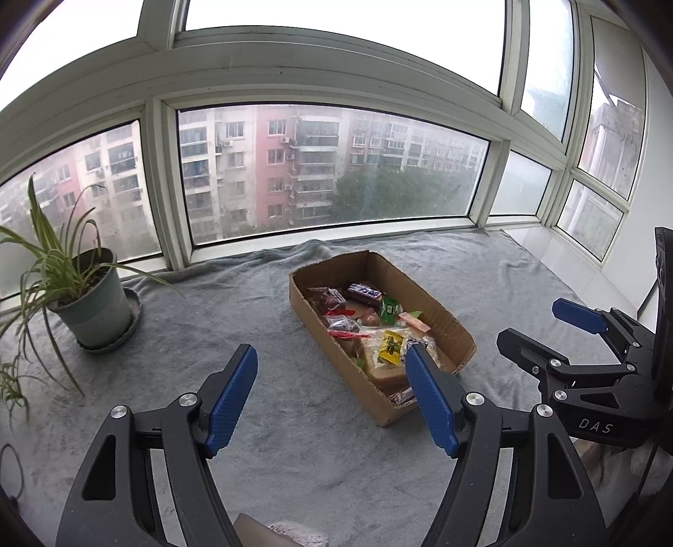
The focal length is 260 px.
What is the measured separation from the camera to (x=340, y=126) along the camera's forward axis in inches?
18.43

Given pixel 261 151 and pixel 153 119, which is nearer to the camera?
pixel 153 119

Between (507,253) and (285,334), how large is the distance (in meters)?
0.71

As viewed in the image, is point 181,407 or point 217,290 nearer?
point 181,407

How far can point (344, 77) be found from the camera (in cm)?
34.1

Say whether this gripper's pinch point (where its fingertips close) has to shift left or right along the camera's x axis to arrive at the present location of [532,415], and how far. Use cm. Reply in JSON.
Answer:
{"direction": "right", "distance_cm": 7.0}

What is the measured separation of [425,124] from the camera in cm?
52.8

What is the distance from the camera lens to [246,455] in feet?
0.76

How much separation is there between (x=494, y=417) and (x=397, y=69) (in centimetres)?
52.7

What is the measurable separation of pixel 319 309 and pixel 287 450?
222 mm

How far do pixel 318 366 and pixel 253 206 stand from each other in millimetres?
347

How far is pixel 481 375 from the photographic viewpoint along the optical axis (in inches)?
13.40

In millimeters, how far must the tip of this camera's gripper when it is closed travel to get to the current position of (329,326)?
198

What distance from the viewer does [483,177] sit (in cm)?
70.2

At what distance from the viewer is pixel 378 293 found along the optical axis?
0.43 meters

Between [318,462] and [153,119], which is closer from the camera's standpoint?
[318,462]

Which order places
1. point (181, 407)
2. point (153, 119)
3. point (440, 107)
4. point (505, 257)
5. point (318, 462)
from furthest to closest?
point (505, 257), point (440, 107), point (153, 119), point (318, 462), point (181, 407)

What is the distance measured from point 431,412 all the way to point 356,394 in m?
0.25

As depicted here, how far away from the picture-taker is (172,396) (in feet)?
0.88

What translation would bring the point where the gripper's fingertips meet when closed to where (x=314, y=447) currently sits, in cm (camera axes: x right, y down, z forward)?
(-2.0, 15.8, 12.0)

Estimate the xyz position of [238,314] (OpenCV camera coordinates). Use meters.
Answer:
(-0.152, 0.056, 0.400)

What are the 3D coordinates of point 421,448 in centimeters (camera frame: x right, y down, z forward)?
(11.0, 20.7, 25.4)

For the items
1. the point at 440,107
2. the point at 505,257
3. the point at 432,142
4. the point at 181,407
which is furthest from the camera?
the point at 505,257

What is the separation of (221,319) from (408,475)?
1.144 feet

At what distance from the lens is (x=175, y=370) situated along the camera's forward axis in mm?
300

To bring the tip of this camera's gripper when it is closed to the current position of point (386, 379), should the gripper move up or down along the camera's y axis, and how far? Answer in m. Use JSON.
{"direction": "down", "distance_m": 0.088}

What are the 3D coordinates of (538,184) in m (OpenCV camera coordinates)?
(1.019, -0.467, 0.907)
